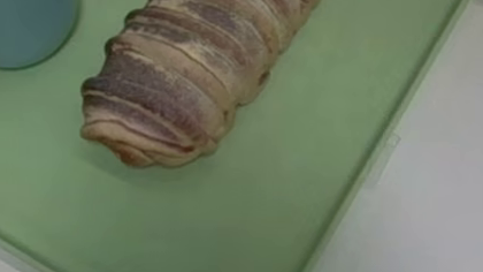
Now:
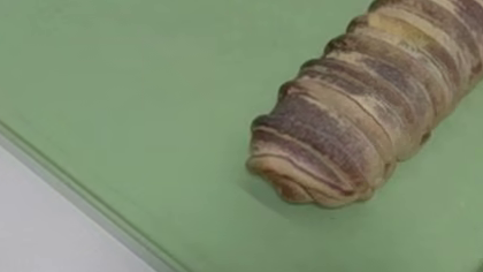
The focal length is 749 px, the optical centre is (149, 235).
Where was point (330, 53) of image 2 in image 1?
[153, 1]
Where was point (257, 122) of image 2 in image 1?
[85, 86]
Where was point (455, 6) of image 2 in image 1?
out of view
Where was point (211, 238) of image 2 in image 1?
[56, 217]
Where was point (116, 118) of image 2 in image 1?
out of view
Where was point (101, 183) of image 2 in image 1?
out of view
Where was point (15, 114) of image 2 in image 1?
out of view
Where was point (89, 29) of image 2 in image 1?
out of view
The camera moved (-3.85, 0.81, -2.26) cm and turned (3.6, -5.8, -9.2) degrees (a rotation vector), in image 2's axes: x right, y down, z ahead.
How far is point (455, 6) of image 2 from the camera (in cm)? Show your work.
Same point in image 1: out of view, so can't triangulate
Depth ≈ 35.9 cm
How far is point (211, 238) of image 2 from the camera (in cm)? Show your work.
Same point in image 1: (56, 217)
Lens distortion: small
With the camera's turn undone = (56, 217) rotated by (-3.6, 5.8, 9.2) degrees = (132, 255)
Disparity in x = 132 − 211 = -79 px
Pixels from centre = 132 − 149 = -17 px
Depth = (focal length × move right − pixels from centre × move ahead) / disparity = (749 × (-3.85) − (-17) × (-2.26)) / (-79) = (-2883.65 − 38.42) / (-79) = -2922.07 / (-79) = 37.0 cm
